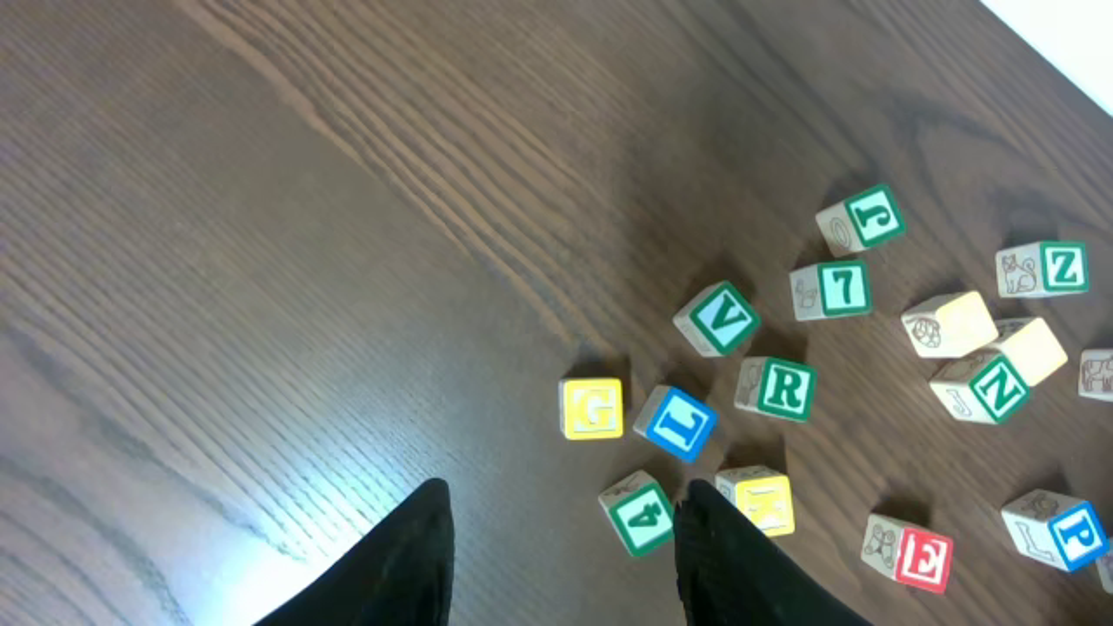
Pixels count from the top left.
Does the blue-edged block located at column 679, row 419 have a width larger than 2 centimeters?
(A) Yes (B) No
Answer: (A) Yes
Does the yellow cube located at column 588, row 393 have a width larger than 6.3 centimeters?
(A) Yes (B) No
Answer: (B) No
